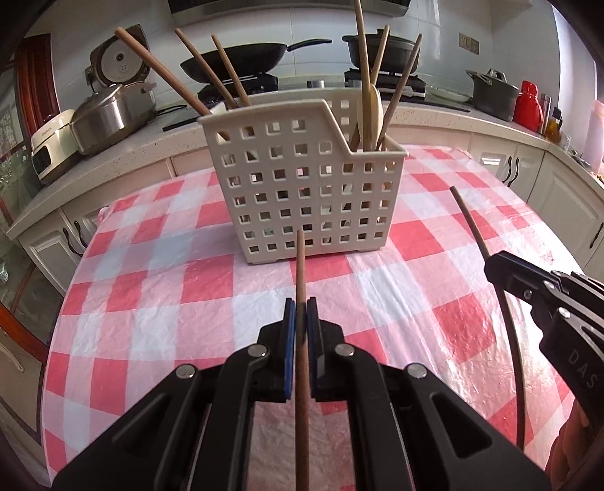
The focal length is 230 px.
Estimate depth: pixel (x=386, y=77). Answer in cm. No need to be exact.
51 centimetres
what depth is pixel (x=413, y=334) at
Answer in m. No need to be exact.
0.16 metres
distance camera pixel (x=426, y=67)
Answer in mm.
762 millimetres
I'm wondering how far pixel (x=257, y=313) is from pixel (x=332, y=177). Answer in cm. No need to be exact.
13 centimetres
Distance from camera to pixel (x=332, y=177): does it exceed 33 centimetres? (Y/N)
N
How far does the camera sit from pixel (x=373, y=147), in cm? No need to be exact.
18 centimetres
